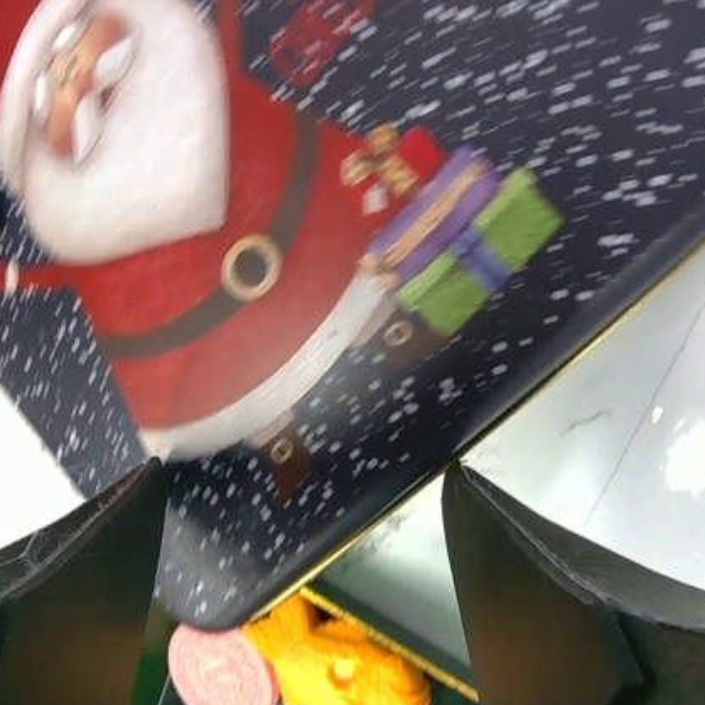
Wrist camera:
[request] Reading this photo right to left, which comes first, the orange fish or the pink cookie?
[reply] the orange fish
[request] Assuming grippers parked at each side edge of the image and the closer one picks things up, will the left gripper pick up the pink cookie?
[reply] yes
